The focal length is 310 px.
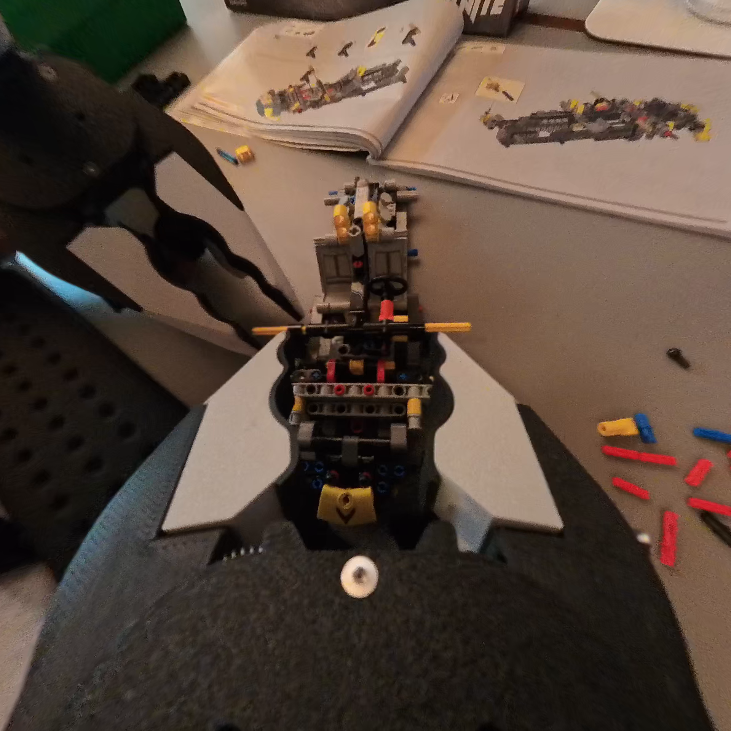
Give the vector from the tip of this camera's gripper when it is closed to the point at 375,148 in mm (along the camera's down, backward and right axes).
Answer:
(-169, -107, 9)

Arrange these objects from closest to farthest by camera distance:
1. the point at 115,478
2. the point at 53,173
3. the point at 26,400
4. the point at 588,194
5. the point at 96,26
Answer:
the point at 53,173 → the point at 115,478 → the point at 26,400 → the point at 588,194 → the point at 96,26

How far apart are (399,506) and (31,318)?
11.56 inches

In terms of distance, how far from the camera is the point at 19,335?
0.221 metres

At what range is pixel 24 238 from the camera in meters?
0.139

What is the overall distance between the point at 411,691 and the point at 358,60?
45.0cm

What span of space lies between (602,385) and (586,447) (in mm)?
39

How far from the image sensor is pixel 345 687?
0.039 metres

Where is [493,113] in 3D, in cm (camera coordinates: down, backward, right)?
(-22.4, -27.3, 11.4)

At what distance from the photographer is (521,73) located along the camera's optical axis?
0.289 metres

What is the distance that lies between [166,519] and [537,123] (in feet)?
1.196

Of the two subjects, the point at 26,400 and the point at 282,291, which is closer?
the point at 282,291

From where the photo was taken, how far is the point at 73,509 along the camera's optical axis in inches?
6.59

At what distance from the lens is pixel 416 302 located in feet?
0.638

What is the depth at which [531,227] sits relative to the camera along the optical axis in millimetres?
227

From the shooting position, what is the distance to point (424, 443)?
0.178 m

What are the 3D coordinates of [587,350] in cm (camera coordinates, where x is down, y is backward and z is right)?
(-0.9, -18.8, 13.6)

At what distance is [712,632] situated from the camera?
0.134 meters

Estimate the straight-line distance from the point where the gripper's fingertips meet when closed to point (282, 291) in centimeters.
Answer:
6.0

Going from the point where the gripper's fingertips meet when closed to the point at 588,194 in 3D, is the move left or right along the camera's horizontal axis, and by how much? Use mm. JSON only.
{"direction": "right", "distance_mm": 167}

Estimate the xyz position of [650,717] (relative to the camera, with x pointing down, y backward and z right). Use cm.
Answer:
(4.3, -3.7, 3.4)

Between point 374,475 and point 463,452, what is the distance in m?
0.089

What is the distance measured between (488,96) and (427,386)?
0.296 meters

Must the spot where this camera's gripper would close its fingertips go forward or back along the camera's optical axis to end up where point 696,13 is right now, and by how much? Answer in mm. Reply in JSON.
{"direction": "forward", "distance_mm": 136}

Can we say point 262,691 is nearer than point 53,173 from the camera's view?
Yes

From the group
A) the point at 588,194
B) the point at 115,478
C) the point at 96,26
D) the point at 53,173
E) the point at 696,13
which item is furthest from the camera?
the point at 96,26

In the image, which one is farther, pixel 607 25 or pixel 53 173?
pixel 607 25
